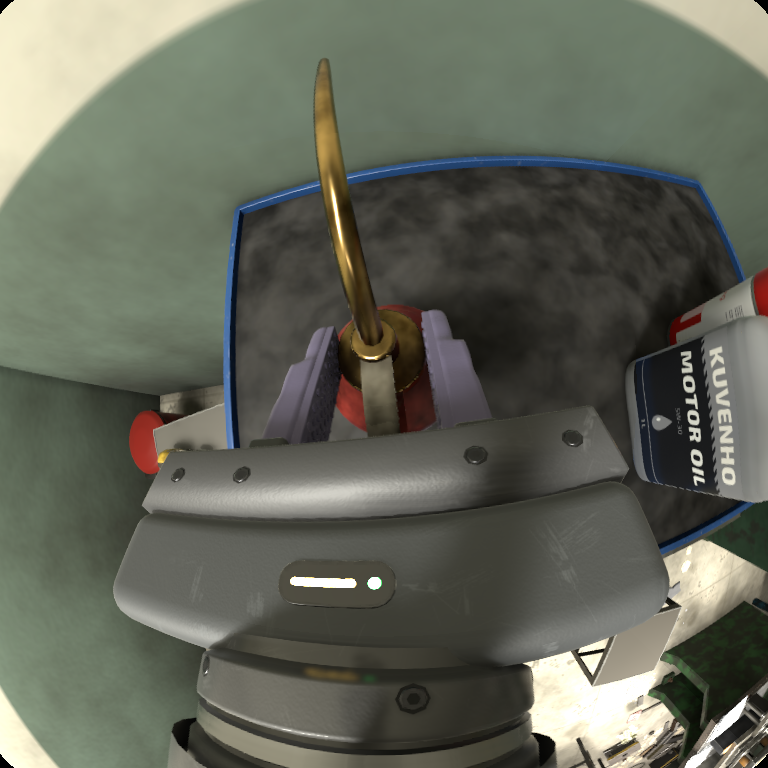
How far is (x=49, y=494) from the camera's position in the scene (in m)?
0.67

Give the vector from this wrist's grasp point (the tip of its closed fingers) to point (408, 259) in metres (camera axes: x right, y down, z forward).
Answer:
(0.025, -0.098, 0.144)

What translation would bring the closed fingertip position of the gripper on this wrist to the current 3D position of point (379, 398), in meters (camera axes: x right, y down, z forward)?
(0.000, 0.028, -0.035)

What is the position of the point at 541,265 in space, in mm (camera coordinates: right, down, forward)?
(155, -117, 276)

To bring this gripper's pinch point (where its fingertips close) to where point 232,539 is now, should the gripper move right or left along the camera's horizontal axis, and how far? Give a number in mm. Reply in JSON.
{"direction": "left", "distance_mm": 27}

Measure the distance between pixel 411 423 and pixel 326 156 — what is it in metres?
0.13

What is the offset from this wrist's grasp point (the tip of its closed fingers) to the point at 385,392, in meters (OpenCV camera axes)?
(0.002, 0.026, -0.034)

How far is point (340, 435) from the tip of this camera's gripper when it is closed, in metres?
0.15

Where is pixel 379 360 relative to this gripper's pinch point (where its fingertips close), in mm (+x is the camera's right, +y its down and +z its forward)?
(0, 14, -31)

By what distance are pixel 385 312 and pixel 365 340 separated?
1.16 inches

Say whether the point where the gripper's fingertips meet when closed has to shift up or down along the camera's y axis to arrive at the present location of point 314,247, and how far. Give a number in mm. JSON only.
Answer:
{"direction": "up", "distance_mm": 121}

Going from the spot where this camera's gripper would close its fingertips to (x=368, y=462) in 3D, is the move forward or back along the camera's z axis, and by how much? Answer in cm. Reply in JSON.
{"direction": "back", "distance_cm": 8.8}

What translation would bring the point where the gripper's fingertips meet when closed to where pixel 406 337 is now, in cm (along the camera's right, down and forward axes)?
(1.1, 0.2, -1.4)

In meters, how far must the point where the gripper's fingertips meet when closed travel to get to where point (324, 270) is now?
0.19

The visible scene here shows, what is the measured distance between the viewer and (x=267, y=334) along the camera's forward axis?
305 mm

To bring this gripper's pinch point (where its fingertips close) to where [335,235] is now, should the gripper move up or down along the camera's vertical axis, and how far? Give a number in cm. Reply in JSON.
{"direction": "up", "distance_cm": 2.2}

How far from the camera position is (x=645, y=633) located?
0.59 meters

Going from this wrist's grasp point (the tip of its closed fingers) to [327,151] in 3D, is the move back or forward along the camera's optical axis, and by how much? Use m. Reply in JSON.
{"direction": "back", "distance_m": 0.072}

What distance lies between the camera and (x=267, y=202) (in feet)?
1.07
